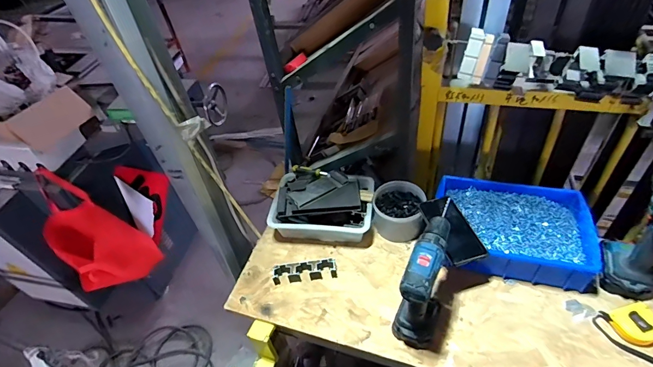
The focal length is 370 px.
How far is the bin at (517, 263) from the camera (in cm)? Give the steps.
Edges: (435, 197), (591, 215)
Actual size ≈ 33.5 cm
Size in the image = sqrt((591 - 435)^2 + (215 - 197)^2) = 157 px
Depth = focal length * actual size / size in the image = 370 * 33.5 / 157 = 78.9 cm
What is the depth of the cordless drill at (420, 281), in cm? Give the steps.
Edges: (434, 216), (409, 345)
Actual size ≈ 23.1 cm
Size in the image = sqrt((434 - 409)^2 + (345 - 216)^2) = 131 px
Depth = focal length * actual size / size in the image = 370 * 23.1 / 131 = 65.2 cm
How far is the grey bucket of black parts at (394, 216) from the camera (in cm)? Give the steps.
Edges: (399, 180), (399, 242)
Actual size ≈ 14.6 cm
Size in the image = 242 - 180 = 62 px
Depth = focal length * actual size / size in the image = 370 * 14.6 / 62 = 87.1 cm
